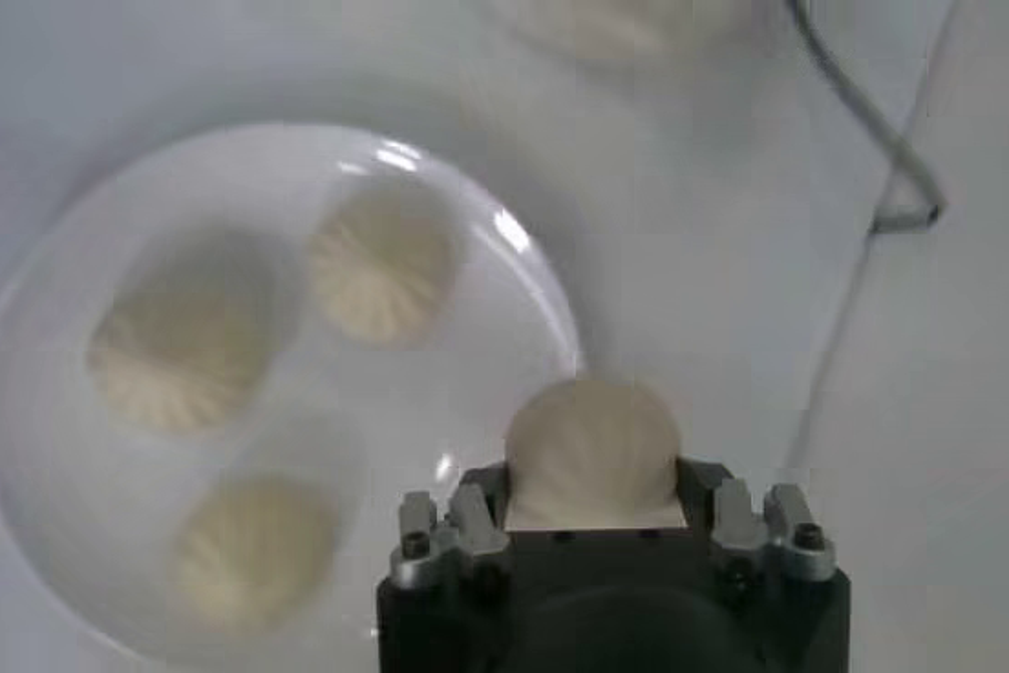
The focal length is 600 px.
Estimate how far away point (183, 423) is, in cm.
31.6
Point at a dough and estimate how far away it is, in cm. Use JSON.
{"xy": [256, 536], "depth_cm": 33.9}
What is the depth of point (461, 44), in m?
0.384
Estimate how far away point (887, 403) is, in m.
0.528
